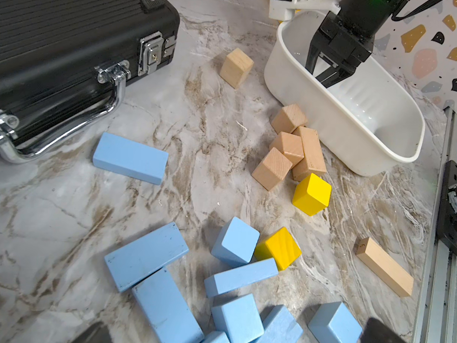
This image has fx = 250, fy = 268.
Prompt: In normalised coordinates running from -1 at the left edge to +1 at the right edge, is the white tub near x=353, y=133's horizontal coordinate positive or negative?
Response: Positive

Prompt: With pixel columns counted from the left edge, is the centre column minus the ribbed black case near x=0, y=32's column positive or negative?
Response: Positive

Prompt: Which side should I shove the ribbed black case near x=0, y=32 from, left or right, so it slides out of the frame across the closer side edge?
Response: Right

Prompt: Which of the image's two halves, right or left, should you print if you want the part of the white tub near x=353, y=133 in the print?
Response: Right

